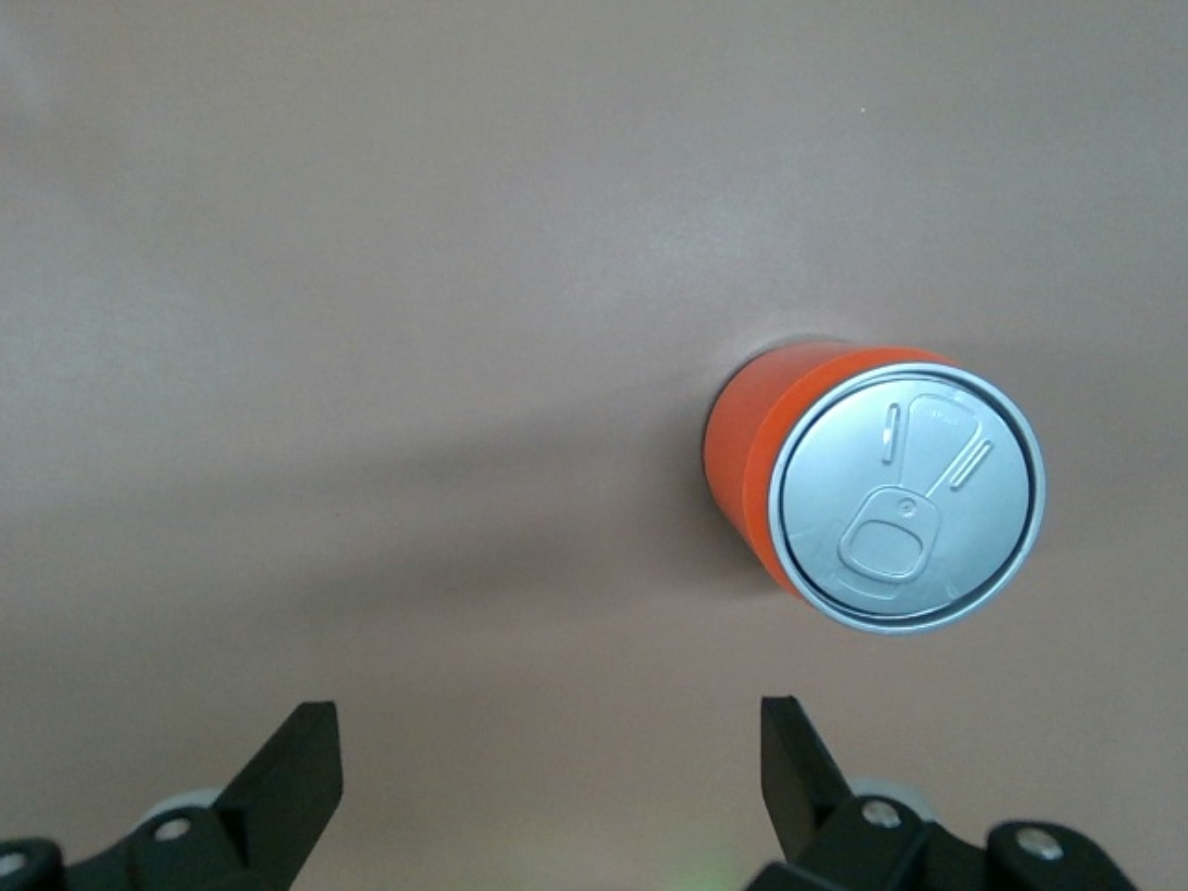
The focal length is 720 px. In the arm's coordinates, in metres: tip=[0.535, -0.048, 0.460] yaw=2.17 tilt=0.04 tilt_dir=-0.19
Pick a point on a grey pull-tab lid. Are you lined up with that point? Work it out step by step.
Grey pull-tab lid: at (904, 502)
Where the gripper would land: (597, 438)
Offset right in the image ≈ 0.187 m
Offset up in the image ≈ -0.012 m
Image right, in the arm's axes = (cos(yaw), sin(yaw)) = (cos(2.17), sin(2.17)) = (-0.564, 0.826)
Image up, in the arm's axes = (-sin(yaw), cos(yaw)) = (-0.826, -0.564)
Move = offset right × image right + offset up × image up = 0.187 × (-0.564, 0.826) + (-0.012) × (-0.826, -0.564) = (-0.096, 0.161) m
New position = tip + move = (0.535, -0.048) + (-0.096, 0.161) = (0.439, 0.113) m
Length of the move = √((-0.096)² + 0.161²) = 0.187 m
Lined up (within 0.02 m)? 0.187 ≥ 0.02, so no
